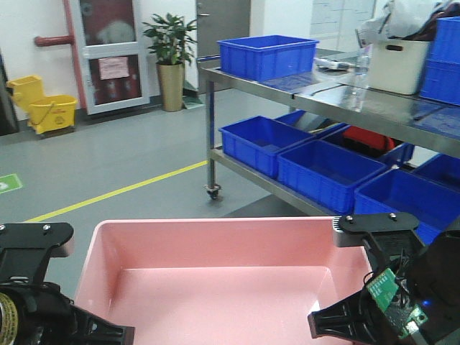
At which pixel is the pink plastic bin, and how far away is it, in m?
(191, 281), 0.487 m
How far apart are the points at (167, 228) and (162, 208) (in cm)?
194.5
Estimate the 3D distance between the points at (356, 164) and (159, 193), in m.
1.309
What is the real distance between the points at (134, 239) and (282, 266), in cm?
20.9
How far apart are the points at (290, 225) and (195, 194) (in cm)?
205.4
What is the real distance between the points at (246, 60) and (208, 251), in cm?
158.7
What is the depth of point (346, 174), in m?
1.887
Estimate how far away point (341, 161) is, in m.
1.887
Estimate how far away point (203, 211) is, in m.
2.309
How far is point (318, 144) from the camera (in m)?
1.879
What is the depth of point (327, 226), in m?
0.456
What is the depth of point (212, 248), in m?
0.474
